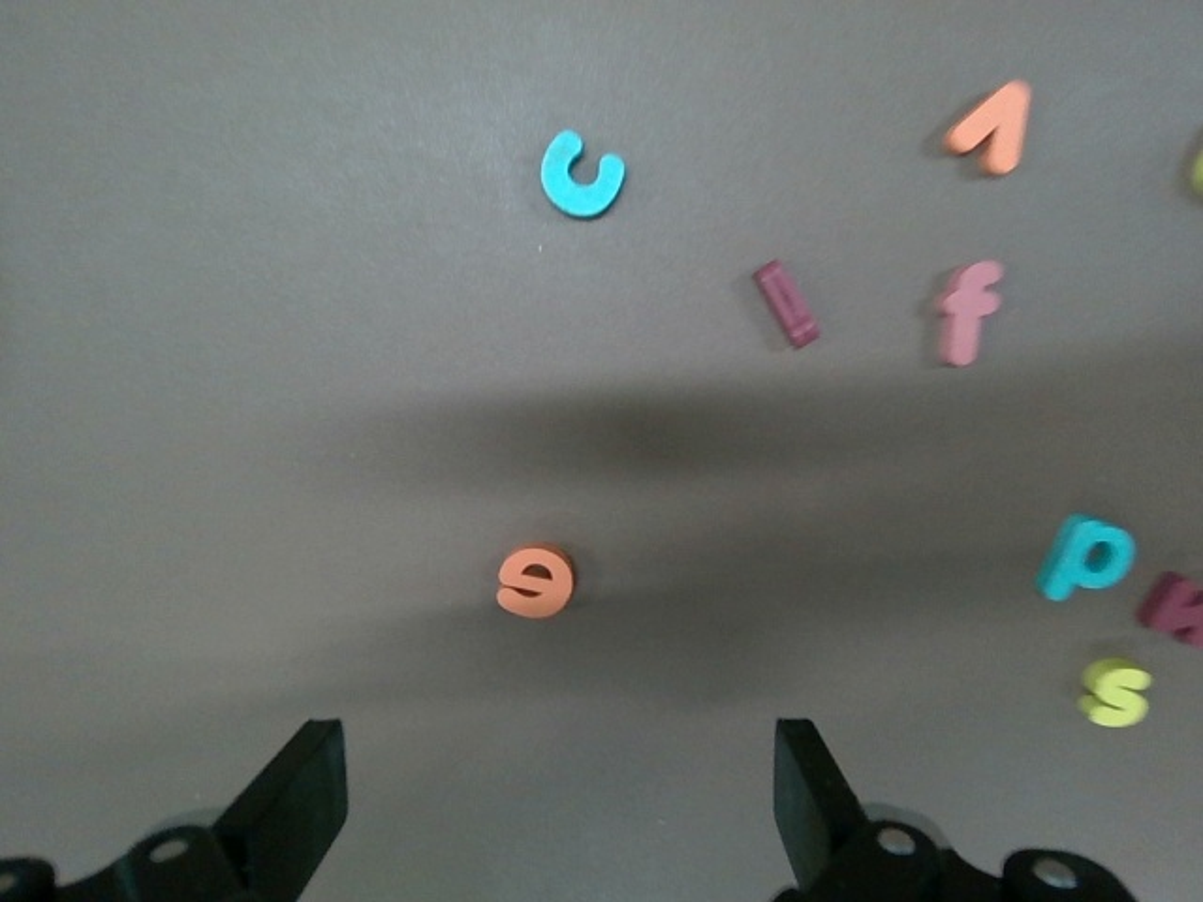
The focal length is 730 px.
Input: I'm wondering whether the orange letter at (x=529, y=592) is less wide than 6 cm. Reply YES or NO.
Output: YES.
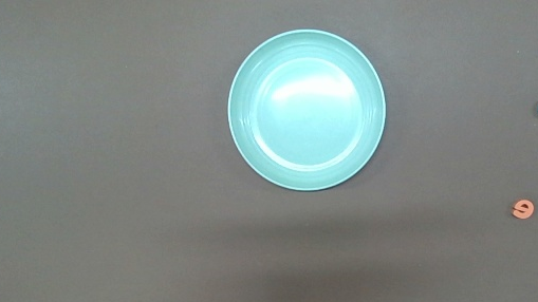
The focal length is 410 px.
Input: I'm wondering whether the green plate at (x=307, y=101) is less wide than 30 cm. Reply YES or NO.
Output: YES.
